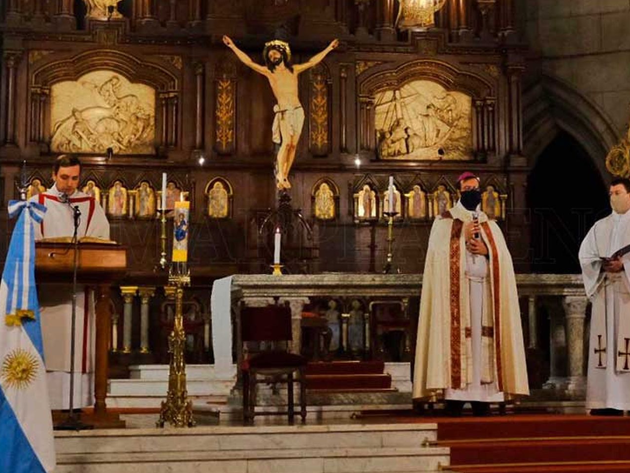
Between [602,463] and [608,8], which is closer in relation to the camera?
[602,463]

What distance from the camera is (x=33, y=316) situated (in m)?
8.21

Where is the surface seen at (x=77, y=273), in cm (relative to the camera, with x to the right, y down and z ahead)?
(-166, 26, 907)

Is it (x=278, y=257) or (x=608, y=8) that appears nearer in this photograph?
(x=278, y=257)

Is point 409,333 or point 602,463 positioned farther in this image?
point 409,333

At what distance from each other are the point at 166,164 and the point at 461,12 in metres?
4.73

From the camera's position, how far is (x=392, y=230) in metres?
17.1

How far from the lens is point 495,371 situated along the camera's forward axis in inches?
407

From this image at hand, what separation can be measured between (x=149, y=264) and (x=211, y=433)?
26.0 ft

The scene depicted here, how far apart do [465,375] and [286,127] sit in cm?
709

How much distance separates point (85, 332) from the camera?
940 cm

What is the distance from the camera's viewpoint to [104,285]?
9.40 metres

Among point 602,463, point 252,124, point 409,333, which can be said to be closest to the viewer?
point 602,463

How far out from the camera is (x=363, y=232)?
57.4 ft

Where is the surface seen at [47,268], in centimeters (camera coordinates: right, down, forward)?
(-184, 22, 894)

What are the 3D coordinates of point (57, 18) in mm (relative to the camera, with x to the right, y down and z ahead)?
(-3422, -2898, 17271)

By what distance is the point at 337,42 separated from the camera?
663 inches

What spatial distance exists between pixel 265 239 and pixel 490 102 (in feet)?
12.5

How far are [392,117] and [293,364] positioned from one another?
830 cm

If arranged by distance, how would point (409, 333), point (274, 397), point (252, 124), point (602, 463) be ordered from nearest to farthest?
1. point (602, 463)
2. point (274, 397)
3. point (409, 333)
4. point (252, 124)

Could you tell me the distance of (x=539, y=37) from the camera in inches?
763

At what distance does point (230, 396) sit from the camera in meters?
11.2

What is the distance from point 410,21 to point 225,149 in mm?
3028
